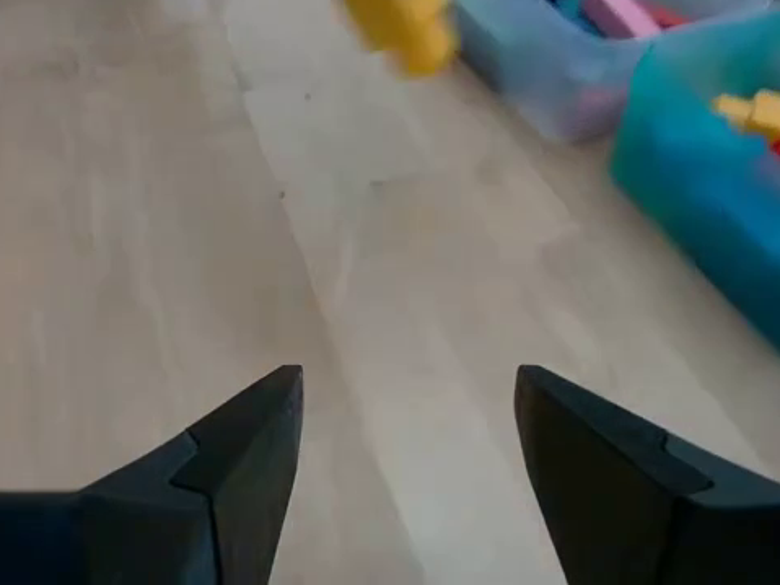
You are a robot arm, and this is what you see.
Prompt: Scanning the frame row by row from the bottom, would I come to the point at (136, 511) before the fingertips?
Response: yes

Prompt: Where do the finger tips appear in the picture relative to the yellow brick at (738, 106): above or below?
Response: below

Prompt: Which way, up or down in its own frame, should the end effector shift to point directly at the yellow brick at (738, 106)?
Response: up

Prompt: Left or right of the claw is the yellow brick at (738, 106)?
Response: right

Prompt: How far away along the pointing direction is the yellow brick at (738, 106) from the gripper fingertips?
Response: 0.208 m

